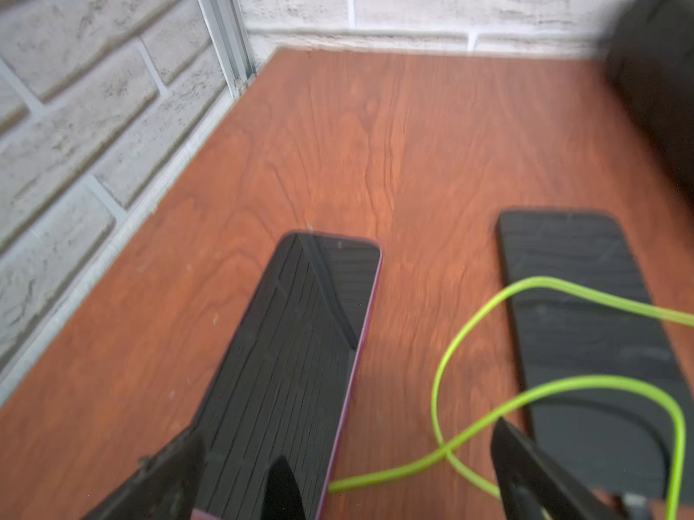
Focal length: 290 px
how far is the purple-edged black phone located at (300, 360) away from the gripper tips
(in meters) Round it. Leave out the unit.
0.07

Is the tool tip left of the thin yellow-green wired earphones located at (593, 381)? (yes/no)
yes

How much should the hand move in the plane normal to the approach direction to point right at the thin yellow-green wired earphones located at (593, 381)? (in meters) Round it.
0.12 right and 0.02 down

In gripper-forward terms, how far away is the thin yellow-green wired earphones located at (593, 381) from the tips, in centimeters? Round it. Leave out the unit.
4

